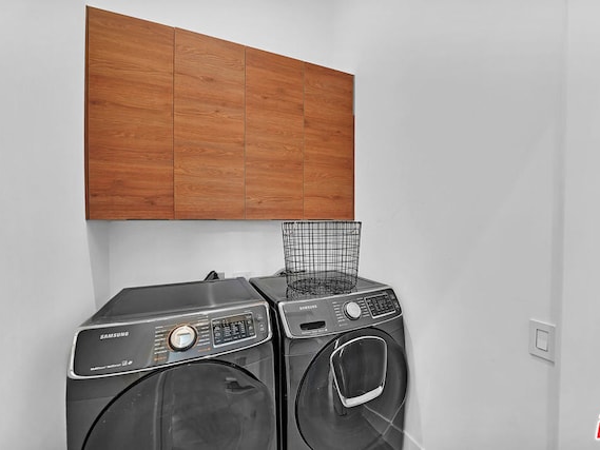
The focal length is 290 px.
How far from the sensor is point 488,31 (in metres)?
1.08

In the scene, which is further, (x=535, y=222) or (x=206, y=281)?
(x=206, y=281)

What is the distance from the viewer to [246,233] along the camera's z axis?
1944mm

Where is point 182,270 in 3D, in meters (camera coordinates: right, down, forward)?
(-0.72, 0.28, 1.78)

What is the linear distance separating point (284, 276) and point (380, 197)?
0.77 metres

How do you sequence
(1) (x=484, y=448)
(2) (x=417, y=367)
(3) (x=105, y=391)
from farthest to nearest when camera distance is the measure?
1. (2) (x=417, y=367)
2. (1) (x=484, y=448)
3. (3) (x=105, y=391)

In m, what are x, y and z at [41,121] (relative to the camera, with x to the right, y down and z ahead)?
(-0.92, -0.37, 1.05)

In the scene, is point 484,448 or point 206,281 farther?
point 206,281

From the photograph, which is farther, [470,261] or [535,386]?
[470,261]

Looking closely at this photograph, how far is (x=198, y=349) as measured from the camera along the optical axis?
3.30 ft

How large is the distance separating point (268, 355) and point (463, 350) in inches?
31.8

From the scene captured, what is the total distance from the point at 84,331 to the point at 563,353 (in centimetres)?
148

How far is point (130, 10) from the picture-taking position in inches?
64.5

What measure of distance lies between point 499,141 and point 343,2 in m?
1.73

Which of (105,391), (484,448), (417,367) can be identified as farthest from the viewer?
(417,367)

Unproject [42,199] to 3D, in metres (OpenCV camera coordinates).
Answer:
(-0.91, -0.09, 1.05)

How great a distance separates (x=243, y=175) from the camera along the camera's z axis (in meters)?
1.60

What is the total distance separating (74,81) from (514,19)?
170cm

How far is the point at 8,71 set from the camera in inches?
36.7

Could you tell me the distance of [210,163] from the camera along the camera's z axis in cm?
152

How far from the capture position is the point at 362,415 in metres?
1.30

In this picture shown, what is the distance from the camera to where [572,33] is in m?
0.80

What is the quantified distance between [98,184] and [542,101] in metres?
1.75
